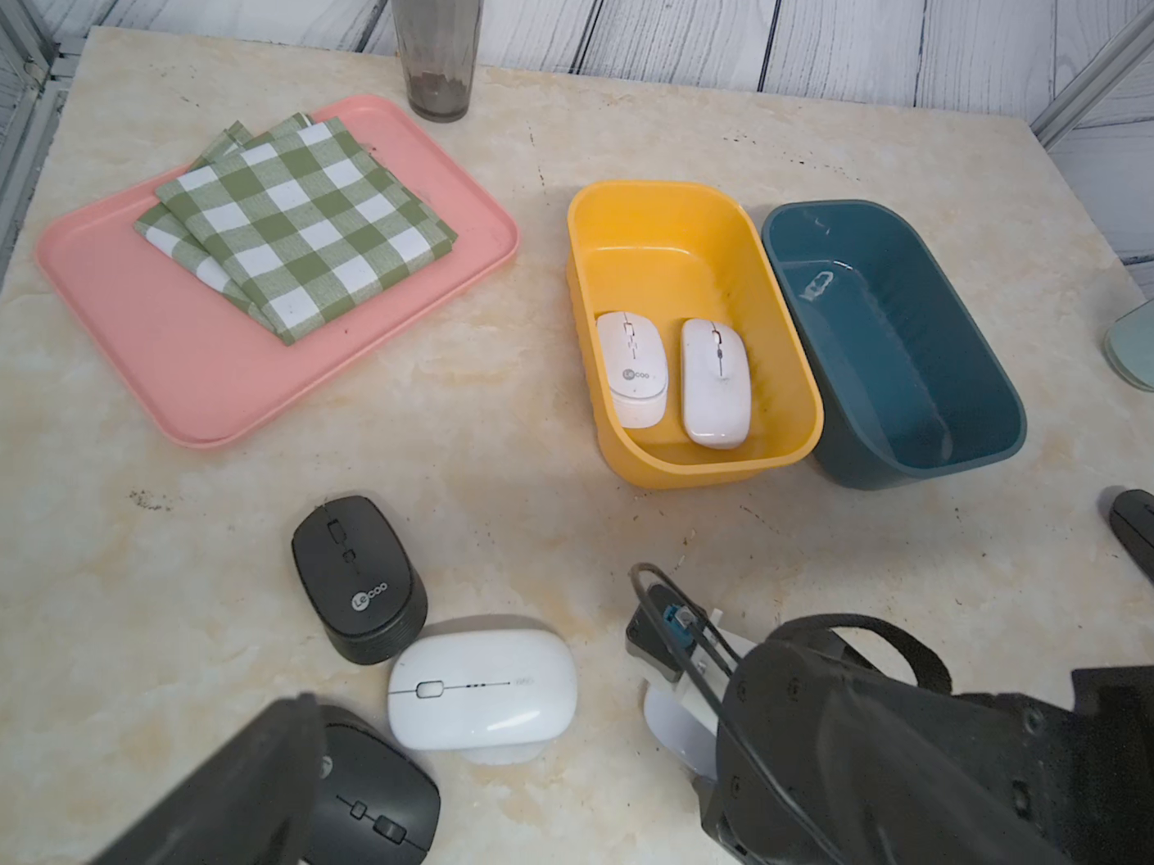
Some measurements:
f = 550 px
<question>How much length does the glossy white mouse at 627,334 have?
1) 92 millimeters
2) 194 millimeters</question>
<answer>1) 92 millimeters</answer>
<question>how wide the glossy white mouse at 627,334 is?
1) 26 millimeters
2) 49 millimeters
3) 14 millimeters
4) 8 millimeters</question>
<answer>2) 49 millimeters</answer>
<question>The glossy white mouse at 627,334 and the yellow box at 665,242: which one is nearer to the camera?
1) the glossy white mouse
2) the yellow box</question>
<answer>1) the glossy white mouse</answer>
